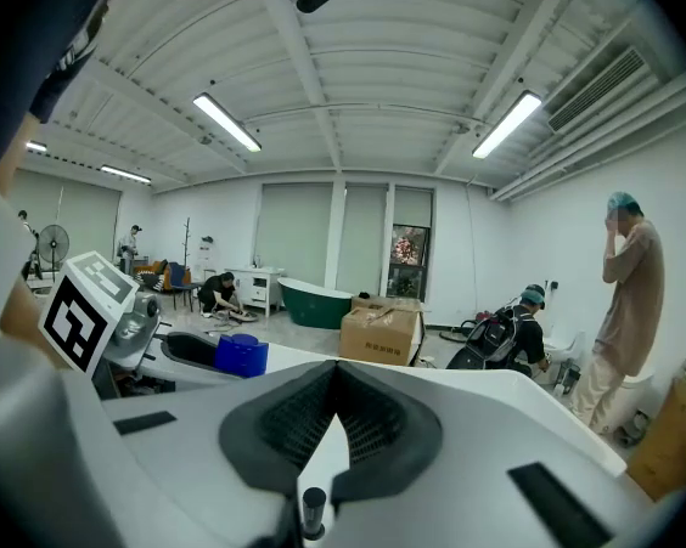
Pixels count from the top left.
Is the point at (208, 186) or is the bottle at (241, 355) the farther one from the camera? the point at (208, 186)
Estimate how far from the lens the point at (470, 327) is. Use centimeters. ~277.4 centimeters
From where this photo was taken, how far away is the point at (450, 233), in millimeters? ~2966 millimeters
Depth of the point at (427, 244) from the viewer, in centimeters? ~322.6 centimeters
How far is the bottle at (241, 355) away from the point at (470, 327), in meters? ~3.582 meters
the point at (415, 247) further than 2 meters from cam yes
